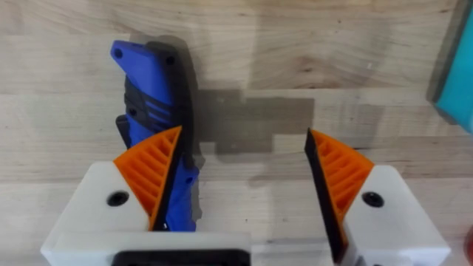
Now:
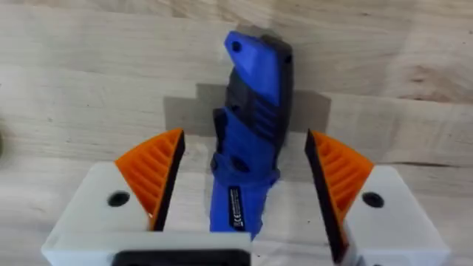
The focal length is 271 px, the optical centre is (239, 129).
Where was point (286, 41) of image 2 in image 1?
[176, 45]
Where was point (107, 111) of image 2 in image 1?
[26, 131]
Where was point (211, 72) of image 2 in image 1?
[117, 82]
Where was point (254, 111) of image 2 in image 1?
[149, 112]
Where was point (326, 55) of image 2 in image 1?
[218, 55]
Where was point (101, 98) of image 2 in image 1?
[18, 118]
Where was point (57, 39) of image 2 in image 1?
out of view
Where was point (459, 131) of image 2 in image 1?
[358, 114]
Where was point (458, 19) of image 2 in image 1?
[325, 11]
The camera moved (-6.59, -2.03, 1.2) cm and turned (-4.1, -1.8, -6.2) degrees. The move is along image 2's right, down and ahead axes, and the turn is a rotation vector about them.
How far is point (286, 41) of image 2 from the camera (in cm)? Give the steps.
Same point in image 1: (176, 45)
Lens distortion: small
With the camera's turn undone = (176, 45) rotated by (4.1, 1.8, 6.2) degrees = (194, 18)
Parallax in x = 194 - 286 = -92 px
Pixels from centre = 194 - 239 = -45 px
Depth = (focal length * move right - pixels from centre * move ahead) / parallax = (271 * (-6.59) - (-45) * 1.2) / (-92) = (-1785.89 - (-54)) / (-92) = -1731.89 / (-92) = 18.8 cm
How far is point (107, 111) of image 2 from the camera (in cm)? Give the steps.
Same point in image 1: (26, 131)
Lens distortion: small
With the camera's turn undone = (26, 131) rotated by (4.1, 1.8, 6.2) degrees = (40, 90)
Parallax in x = 40 - 107 = -67 px
Pixels from centre = 40 - 239 = -199 px
Depth = (focal length * move right - pixels from centre * move ahead) / parallax = (271 * (-6.59) - (-199) * 1.2) / (-67) = (-1785.89 - (-238.8)) / (-67) = -1547.09 / (-67) = 23.1 cm
